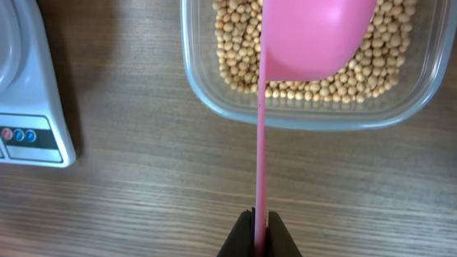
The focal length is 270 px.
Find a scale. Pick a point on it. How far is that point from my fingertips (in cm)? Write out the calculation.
Where the fingertips would meet: pixel (259, 224), depth ≈ 9.5 cm
Scale: pixel (35, 142), depth ≈ 27.6 cm
Ahead = object depth − fingertip depth = 27.6 − 9.5 = 18.1 cm
Right of the fingertips ≈ -23.5 cm
Down from the fingertips ≈ -1.8 cm
Straight-line distance = √(ahead² + right² + down²) = √(18.1² + (-23.5)² + (-1.8)²) = 29.7 cm
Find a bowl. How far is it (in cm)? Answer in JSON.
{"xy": [309, 115], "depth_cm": 17.6}
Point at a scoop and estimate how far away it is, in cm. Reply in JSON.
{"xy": [318, 9], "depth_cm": 10.7}
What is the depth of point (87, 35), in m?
0.252
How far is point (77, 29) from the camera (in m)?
0.252
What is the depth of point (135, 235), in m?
0.319
